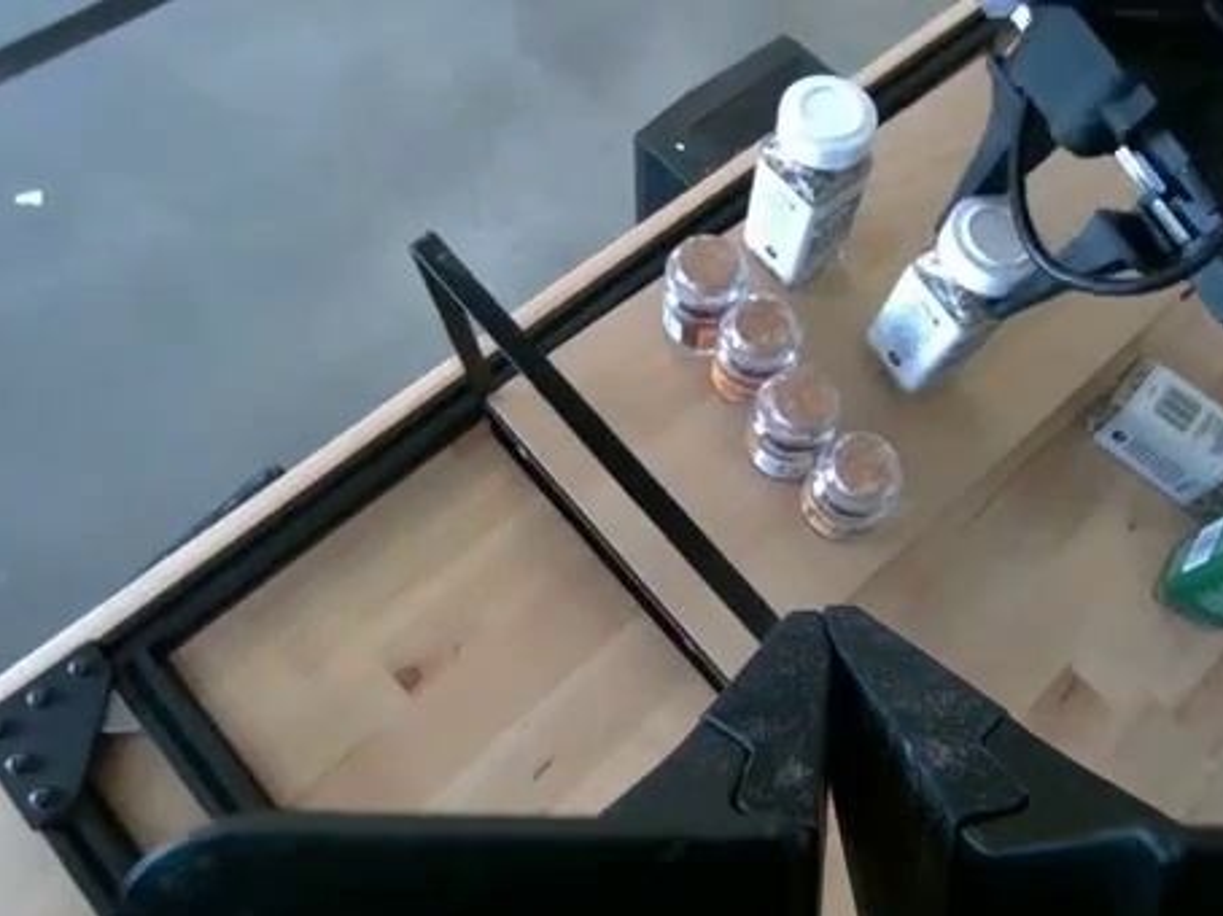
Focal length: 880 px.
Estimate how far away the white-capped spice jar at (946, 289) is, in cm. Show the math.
Actual size: about 4.7 cm
Edge pixels: (915, 265), (996, 328)
Apparent size = sqrt((996 - 915)^2 + (328 - 265)^2) = 103 px
Depth = focal length * actual size / apparent size = 880 * 4.7 / 103 = 40.2 cm
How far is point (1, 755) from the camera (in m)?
0.394
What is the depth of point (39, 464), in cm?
133.4
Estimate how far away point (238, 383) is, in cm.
140.3
